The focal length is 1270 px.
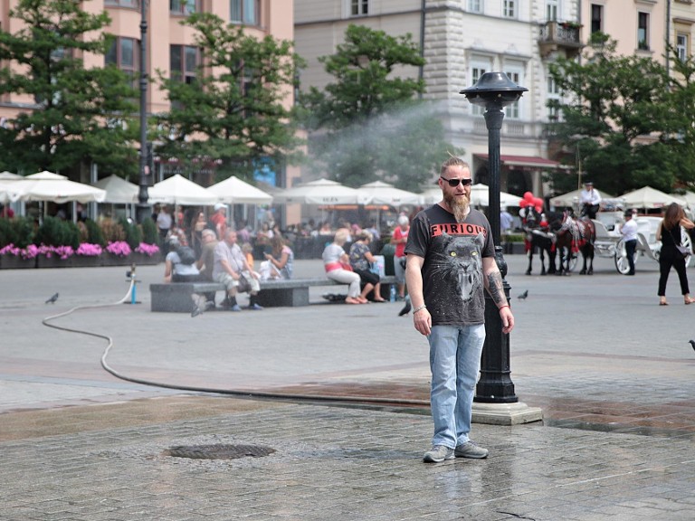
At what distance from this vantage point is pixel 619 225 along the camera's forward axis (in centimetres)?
3239

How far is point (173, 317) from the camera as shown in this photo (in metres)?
18.3

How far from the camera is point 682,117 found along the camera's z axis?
52091 mm

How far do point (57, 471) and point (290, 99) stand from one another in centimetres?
4674

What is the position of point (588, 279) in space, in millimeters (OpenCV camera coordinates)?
(5463, 420, 28743)

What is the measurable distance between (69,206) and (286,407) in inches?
1462

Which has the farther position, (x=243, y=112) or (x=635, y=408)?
(x=243, y=112)

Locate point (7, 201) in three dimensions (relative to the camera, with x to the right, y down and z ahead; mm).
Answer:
(-9954, -1736, 37291)

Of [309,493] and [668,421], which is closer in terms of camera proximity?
[309,493]

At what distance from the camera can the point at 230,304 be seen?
19889mm

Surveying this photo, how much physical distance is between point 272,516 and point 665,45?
196ft

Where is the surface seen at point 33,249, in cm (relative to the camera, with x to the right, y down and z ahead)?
(-802, -29, 3246)

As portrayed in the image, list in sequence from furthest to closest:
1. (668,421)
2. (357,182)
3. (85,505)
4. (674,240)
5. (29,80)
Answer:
(357,182)
(29,80)
(674,240)
(668,421)
(85,505)

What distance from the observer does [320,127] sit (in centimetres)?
4916

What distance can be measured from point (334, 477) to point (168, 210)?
39634 millimetres

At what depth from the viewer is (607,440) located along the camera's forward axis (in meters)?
7.72

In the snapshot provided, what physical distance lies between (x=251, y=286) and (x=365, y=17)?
38.3 meters

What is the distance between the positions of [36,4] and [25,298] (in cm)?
1926

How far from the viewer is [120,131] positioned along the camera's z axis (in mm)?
40678

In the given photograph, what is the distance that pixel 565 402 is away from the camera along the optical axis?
30.7 feet

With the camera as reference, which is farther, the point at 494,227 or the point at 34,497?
the point at 494,227

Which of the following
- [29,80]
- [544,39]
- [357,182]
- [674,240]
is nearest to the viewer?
[674,240]

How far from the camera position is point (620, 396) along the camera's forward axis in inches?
379
